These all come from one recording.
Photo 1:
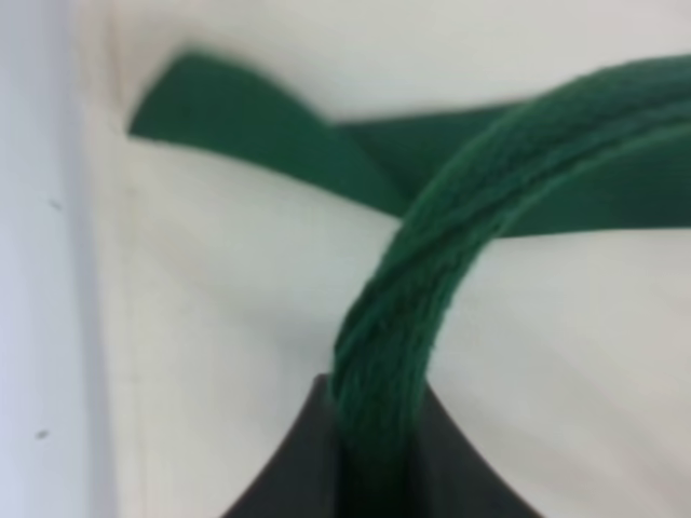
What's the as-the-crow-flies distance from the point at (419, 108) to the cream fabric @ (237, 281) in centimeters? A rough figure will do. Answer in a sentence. A straight line from the point at (419, 108) to the cream fabric @ (237, 281) would be 9 cm long.
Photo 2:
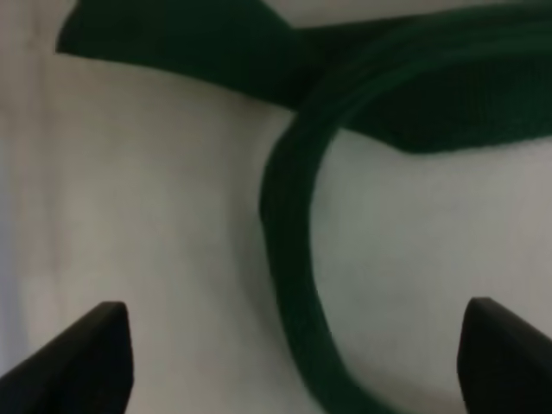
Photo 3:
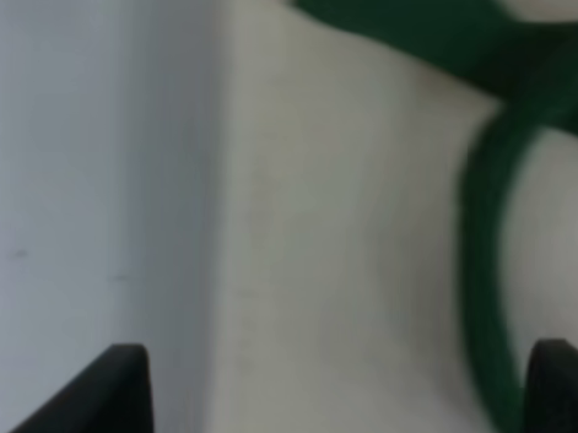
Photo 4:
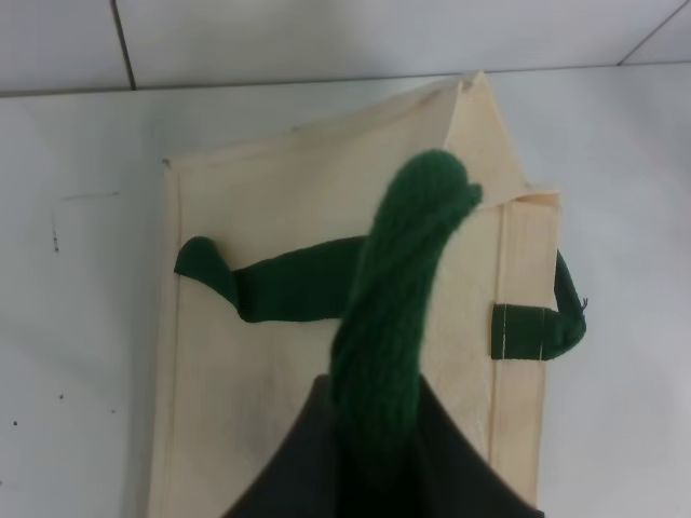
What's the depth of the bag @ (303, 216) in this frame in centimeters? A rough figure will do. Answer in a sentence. The bag @ (303, 216) sits 45 cm from the camera.
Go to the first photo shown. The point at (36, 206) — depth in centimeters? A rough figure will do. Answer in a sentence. As far as I can tell, the point at (36, 206) is 23 cm from the camera.
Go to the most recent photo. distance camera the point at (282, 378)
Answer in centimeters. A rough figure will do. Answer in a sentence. Seen from the camera, the point at (282, 378) lies at a depth of 45 cm.
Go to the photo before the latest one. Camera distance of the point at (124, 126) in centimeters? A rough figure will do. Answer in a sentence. The point at (124, 126) appears at a camera distance of 27 cm.
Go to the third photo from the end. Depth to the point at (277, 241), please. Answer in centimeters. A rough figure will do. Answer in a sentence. The photo places the point at (277, 241) at a depth of 19 cm.
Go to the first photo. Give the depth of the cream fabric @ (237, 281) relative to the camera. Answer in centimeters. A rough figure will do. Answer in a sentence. The photo places the cream fabric @ (237, 281) at a depth of 24 cm.
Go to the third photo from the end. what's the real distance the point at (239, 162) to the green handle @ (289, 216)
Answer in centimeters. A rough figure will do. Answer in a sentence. The point at (239, 162) and the green handle @ (289, 216) sit about 3 cm from each other.
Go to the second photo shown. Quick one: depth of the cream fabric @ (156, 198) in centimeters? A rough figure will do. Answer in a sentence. The depth of the cream fabric @ (156, 198) is 19 cm.
